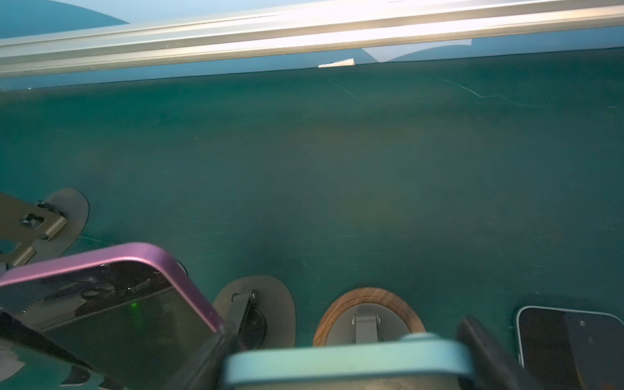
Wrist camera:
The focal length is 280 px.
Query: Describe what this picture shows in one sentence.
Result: A close view of a dark green work surface with phones and small metal stands along the lower part, and a pale metal rail running across the top.
Query: Check whether the distance from the camera to the purple-framed phone at x=117, y=304 is below 20 centimeters.
Result: yes
Query: please estimate depth for point x=95, y=302
Answer in cm. Reply in plain English.
Result: Around 12.8 centimeters.
Query: Can you tell me which is farther away, point x=251, y=286 or point x=423, y=285? Reply in plain English.
Result: My answer is point x=251, y=286.
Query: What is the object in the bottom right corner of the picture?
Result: A dark-screened phone
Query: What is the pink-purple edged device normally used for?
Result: Calling, messaging and using apps
